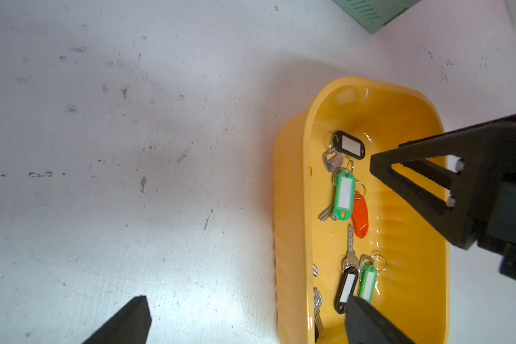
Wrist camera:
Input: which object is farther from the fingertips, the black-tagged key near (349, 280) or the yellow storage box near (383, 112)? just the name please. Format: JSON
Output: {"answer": "yellow storage box"}
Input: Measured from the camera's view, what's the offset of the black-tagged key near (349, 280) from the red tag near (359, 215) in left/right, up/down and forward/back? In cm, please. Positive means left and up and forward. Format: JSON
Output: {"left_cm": 1.7, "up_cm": -6.3, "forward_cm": -1.1}
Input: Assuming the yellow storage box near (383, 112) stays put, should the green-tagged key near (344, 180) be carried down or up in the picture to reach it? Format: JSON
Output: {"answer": "up"}
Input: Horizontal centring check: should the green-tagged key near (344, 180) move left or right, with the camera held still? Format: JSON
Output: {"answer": "left"}
